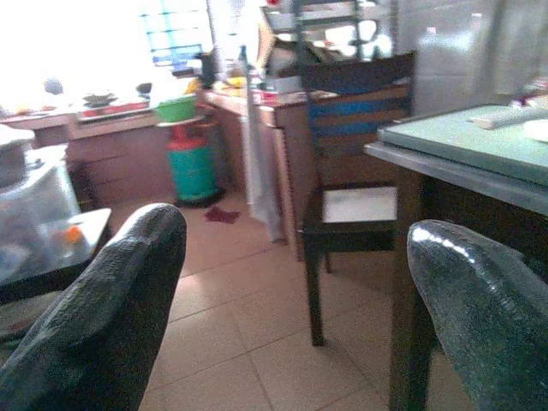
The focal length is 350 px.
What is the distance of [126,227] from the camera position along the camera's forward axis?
81 mm

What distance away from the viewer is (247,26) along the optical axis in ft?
4.011

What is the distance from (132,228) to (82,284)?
0.019m

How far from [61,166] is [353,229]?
933 millimetres

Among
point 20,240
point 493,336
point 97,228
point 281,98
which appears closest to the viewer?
point 493,336

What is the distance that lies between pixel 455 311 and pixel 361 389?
100.2 centimetres

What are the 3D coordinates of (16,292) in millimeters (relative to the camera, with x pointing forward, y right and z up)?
(883, -669, -228)

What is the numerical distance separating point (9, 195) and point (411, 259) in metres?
0.985

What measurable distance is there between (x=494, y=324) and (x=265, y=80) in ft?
4.354

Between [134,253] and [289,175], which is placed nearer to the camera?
[134,253]

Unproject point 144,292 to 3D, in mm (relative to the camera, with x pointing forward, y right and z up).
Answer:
(70, -27, -18)

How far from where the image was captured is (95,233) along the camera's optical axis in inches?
41.84

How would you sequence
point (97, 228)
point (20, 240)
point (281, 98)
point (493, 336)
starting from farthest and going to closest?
point (281, 98) > point (97, 228) > point (20, 240) > point (493, 336)

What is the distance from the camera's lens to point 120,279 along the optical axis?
0.212ft

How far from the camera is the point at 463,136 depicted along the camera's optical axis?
1.655 ft

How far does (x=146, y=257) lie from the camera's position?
0.072m

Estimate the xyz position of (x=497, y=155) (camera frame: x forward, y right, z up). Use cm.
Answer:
(41.7, 26.4, 5.8)

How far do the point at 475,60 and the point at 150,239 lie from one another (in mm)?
1217

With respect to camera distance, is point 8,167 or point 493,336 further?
point 8,167

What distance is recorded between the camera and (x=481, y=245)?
7.7 centimetres

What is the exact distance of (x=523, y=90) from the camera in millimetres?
956

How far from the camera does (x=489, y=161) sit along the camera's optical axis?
424 mm
